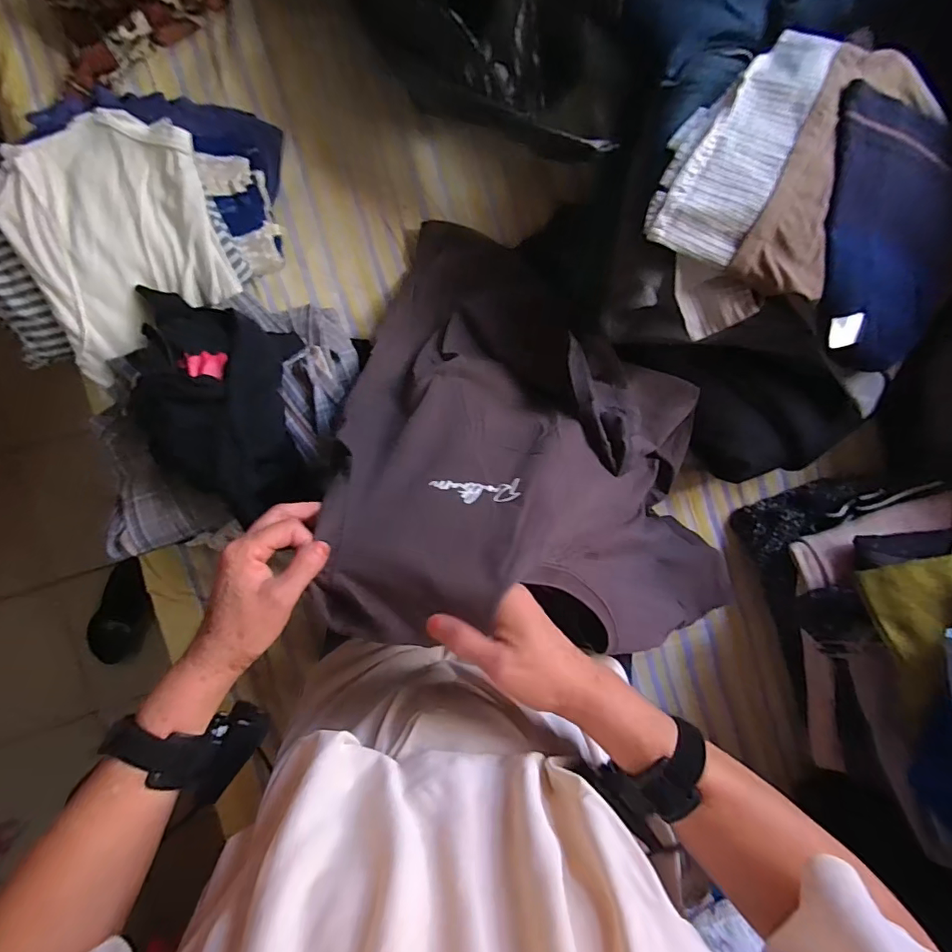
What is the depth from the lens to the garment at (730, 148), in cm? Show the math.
Edge pixels: (787, 30), (681, 256)
Real size across the line of sight ≈ 24.4 cm
Size in the image = √((787 - 681)² + (256 - 30)²) = 250 px
Focal length ≈ 500 px
Depth = focal length × real size / size in the image = 500 × 24.4 / 250 = 48.8 cm
